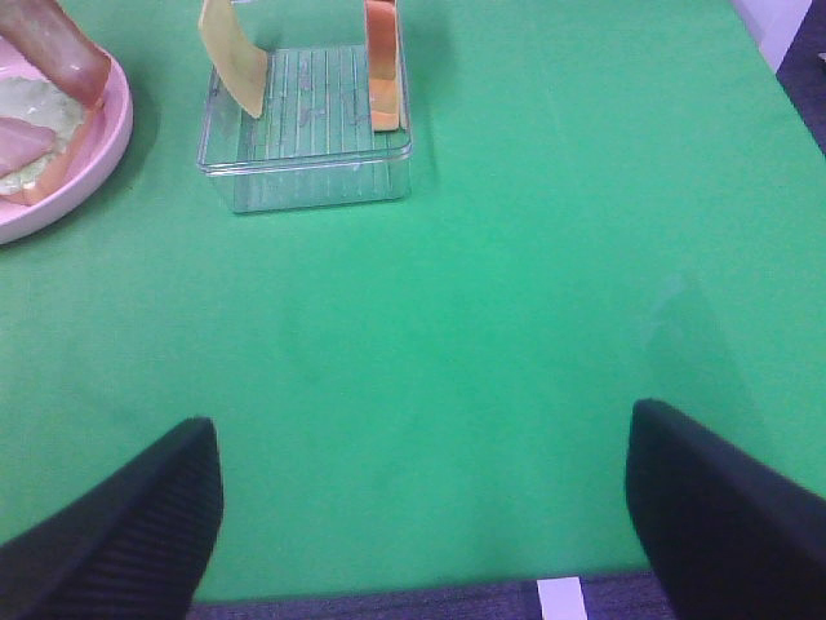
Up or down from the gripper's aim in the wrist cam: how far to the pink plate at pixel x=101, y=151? 1 mm up
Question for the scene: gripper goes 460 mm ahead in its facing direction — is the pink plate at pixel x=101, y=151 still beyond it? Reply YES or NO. NO
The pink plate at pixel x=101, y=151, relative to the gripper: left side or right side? left
